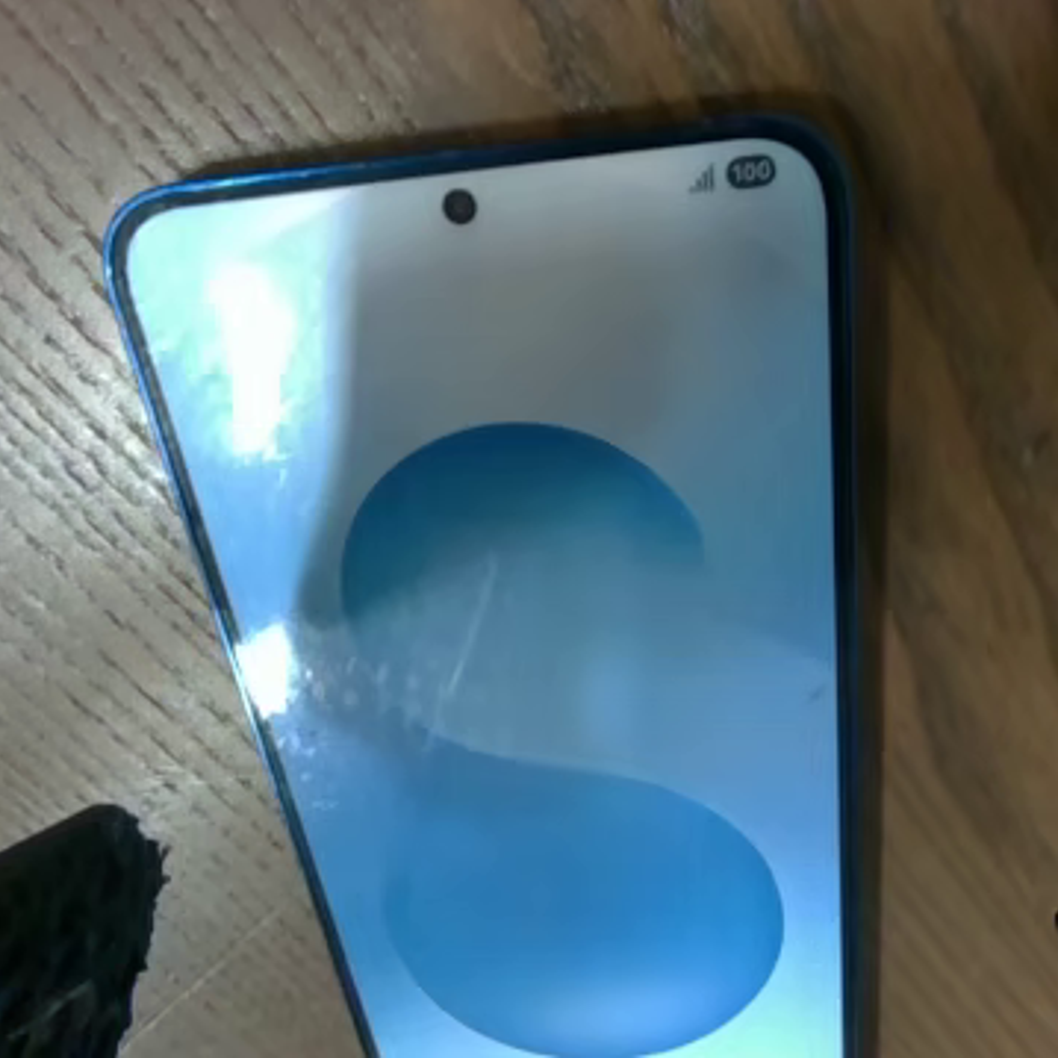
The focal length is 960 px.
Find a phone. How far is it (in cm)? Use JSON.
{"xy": [496, 349], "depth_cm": 10.2}
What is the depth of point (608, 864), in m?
0.131
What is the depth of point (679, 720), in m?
0.121
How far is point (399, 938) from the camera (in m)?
0.137
